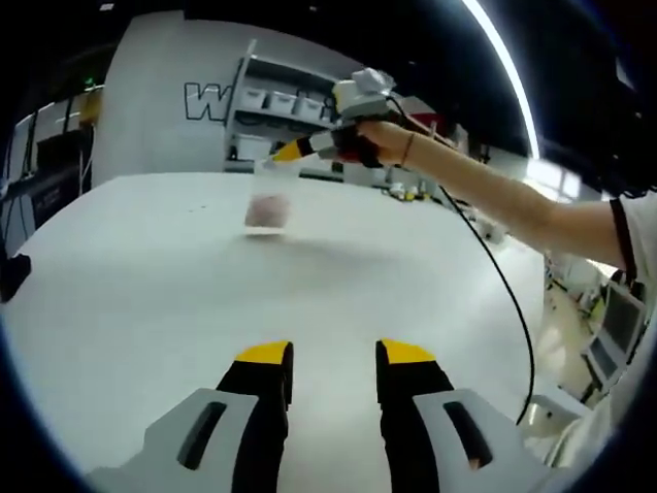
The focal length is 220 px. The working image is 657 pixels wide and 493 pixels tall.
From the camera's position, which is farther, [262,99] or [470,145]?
[470,145]

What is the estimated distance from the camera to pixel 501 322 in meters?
0.243

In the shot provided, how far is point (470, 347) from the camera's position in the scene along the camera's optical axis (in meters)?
0.191

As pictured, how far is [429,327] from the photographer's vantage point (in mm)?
220

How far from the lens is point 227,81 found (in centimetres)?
181.3

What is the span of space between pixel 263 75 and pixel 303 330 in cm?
269.1

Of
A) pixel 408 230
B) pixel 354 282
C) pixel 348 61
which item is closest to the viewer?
pixel 354 282

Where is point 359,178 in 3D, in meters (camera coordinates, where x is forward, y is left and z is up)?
(1.780, -0.259, 0.571)

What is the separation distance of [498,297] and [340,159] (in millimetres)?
386

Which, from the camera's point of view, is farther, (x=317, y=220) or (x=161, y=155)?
(x=161, y=155)

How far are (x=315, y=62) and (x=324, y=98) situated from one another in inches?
21.40

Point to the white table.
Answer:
(143,288)

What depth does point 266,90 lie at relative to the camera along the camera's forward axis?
1984mm

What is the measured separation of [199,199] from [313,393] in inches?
20.62

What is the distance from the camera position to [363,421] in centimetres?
11.1

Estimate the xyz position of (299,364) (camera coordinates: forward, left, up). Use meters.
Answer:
(0.150, 0.023, -0.090)

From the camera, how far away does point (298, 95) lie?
7.240 ft

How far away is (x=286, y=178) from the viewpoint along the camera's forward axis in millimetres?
317

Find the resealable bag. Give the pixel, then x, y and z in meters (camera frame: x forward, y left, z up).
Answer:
(269,201), at (0.326, 0.091, 0.069)

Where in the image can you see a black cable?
(513, 298)
